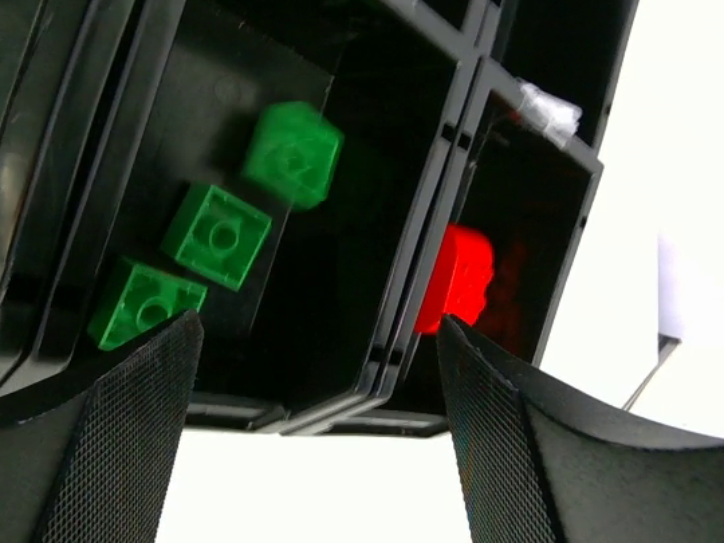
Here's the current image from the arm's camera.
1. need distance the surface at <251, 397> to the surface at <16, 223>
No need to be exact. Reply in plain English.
Approximately 12 cm.
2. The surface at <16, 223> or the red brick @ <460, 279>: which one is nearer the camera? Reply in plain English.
That would be the surface at <16, 223>.
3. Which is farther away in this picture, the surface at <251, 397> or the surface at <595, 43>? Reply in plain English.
The surface at <595, 43>, I'd say.
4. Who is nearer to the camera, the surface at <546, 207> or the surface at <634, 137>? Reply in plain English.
The surface at <546, 207> is closer.
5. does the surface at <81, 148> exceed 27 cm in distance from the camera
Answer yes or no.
No
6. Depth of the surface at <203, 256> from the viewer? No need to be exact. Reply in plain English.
Roughly 21 cm.
